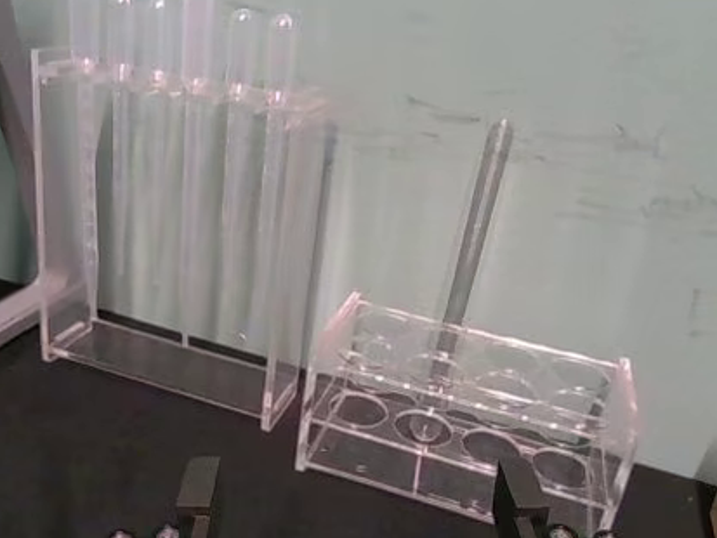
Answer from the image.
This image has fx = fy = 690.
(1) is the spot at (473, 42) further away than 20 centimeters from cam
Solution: Yes.
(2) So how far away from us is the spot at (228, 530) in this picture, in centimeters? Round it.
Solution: 32 centimeters.
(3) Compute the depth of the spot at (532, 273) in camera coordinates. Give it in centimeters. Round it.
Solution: Somewhere near 39 centimeters.
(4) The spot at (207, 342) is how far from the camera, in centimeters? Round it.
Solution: It's about 46 centimeters away.
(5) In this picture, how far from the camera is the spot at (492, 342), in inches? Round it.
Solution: 16 inches.
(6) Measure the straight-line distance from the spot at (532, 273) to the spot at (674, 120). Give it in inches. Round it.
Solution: I get 4 inches.
